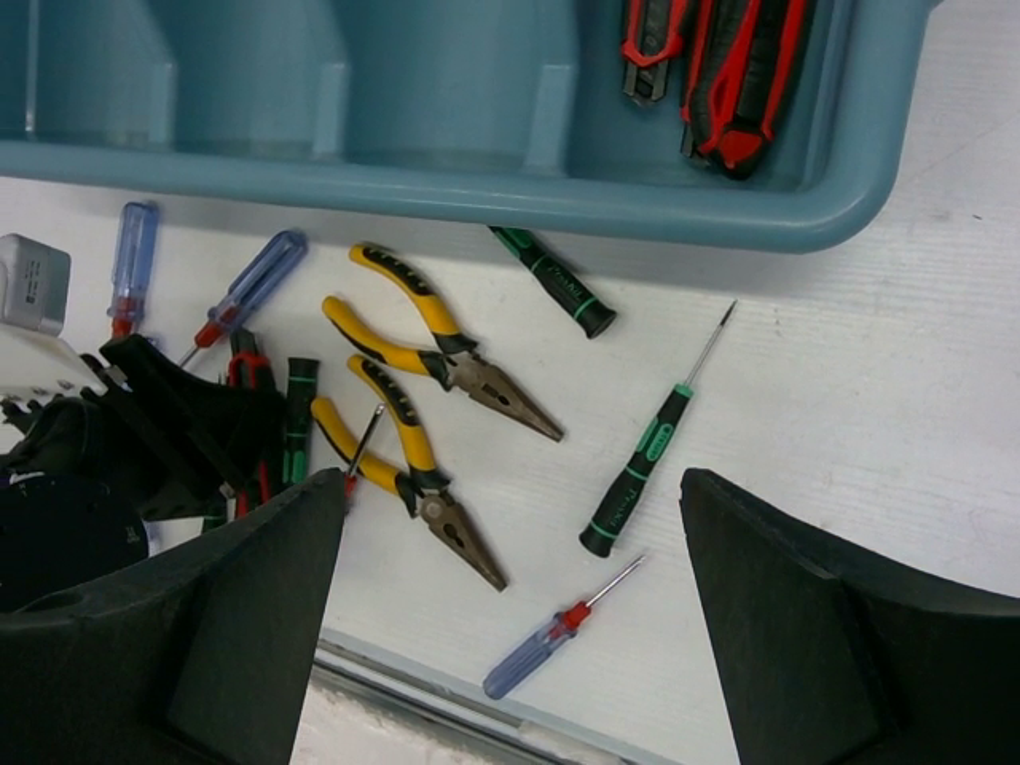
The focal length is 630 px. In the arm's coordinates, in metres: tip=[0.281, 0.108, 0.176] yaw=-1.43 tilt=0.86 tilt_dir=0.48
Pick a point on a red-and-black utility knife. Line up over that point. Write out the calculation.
Red-and-black utility knife: at (749, 43)
Going straight down, the gripper lands at: (645, 416)
Error right in the picture ≈ 0.051 m
Error up in the picture ≈ 0.159 m
Picture right, in the arm's axes = (cos(yaw), sin(yaw)) = (cos(-1.43), sin(-1.43)) = (0.140, -0.990)
Picture up, in the arm's axes = (-sin(yaw), cos(yaw)) = (0.990, 0.140)
Move = error right × picture right + error up × picture up = 0.051 × (0.140, -0.990) + 0.159 × (0.990, 0.140) = (0.165, -0.028) m
Goal = tip + move = (0.281, 0.108) + (0.165, -0.028) = (0.446, 0.080) m
Length of the move = √(0.165² + (-0.028)²) = 0.167 m
Lined up to begin with (within 0.02 m)? 0.167 ≥ 0.02, so no
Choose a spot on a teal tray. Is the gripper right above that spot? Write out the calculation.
Teal tray: at (451, 110)
Going straight down, the gripper lands at: (645, 416)
Error right in the picture ≈ -0.102 m
Error up in the picture ≈ 0.165 m
Picture right, in the arm's axes = (cos(yaw), sin(yaw)) = (cos(-1.43), sin(-1.43)) = (0.140, -0.990)
Picture up, in the arm's axes = (-sin(yaw), cos(yaw)) = (0.990, 0.140)
Move = error right × picture right + error up × picture up = -0.102 × (0.140, -0.990) + 0.165 × (0.990, 0.140) = (0.149, 0.124) m
Goal = tip + move = (0.281, 0.108) + (0.149, 0.124) = (0.430, 0.232) m
Length of the move = √(0.149² + 0.124²) = 0.194 m
Lined up (within 0.02 m)? 0.194 ≥ 0.02, so no
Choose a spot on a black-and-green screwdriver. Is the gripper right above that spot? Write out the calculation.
Black-and-green screwdriver: at (622, 498)
Going straight down, the gripper lands at: (645, 416)
Error right in the picture ≈ -0.009 m
Error up in the picture ≈ -0.041 m
Picture right, in the arm's axes = (cos(yaw), sin(yaw)) = (cos(-1.43), sin(-1.43)) = (0.140, -0.990)
Picture up, in the arm's axes = (-sin(yaw), cos(yaw)) = (0.990, 0.140)
Move = error right × picture right + error up × picture up = -0.009 × (0.140, -0.990) + (-0.041) × (0.990, 0.140) = (-0.042, 0.003) m
Goal = tip + move = (0.281, 0.108) + (-0.042, 0.003) = (0.239, 0.111) m
Length of the move = √((-0.042)² + 0.003²) = 0.042 m
Lined up (within 0.02 m)? 0.042 ≥ 0.02, so no
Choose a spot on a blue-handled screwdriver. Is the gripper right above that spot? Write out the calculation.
Blue-handled screwdriver: at (558, 630)
Going straight down, the gripper lands at: (645, 416)
Error right in the picture ≈ -0.044 m
Error up in the picture ≈ -0.117 m
Picture right, in the arm's axes = (cos(yaw), sin(yaw)) = (cos(-1.43), sin(-1.43)) = (0.140, -0.990)
Picture up, in the arm's axes = (-sin(yaw), cos(yaw)) = (0.990, 0.140)
Move = error right × picture right + error up × picture up = -0.044 × (0.140, -0.990) + (-0.117) × (0.990, 0.140) = (-0.122, 0.027) m
Goal = tip + move = (0.281, 0.108) + (-0.122, 0.027) = (0.159, 0.135) m
Length of the move = √((-0.122)² + 0.027²) = 0.125 m
Lined up (within 0.02 m)? 0.125 ≥ 0.02, so no
